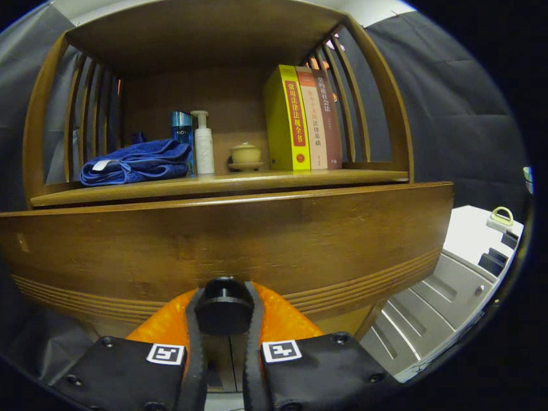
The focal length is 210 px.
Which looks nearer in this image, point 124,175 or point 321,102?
point 124,175

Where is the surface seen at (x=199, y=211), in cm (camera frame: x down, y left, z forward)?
(0.6, 5.4, 14.8)

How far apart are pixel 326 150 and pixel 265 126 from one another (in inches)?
8.71

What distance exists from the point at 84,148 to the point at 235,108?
41.7 cm

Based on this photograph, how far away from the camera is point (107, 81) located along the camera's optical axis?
31.6 centimetres

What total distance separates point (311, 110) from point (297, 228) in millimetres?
361

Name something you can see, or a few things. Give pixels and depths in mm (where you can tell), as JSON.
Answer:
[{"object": "shelf", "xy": [219, 186]}, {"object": "pump bottle", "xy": [204, 144], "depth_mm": 490}, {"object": "brown book", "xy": [314, 122], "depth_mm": 421}, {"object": "drawer knob", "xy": [224, 302]}, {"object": "yellow book", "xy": [287, 119], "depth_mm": 416}]

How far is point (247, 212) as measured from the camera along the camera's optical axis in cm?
15.7

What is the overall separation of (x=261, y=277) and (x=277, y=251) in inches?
1.18

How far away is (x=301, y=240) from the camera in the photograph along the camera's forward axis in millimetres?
173

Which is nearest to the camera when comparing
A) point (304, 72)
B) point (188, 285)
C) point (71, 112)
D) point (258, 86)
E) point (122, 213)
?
point (122, 213)

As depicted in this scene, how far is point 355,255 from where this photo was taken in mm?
193

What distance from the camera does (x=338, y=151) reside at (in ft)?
1.472

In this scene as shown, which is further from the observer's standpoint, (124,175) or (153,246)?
(124,175)

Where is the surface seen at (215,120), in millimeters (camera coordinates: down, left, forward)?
(-274, 151, 529)

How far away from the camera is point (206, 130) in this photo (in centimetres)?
48.7

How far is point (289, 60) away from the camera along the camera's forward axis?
49.4cm

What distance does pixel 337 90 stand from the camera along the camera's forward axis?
1.291 ft
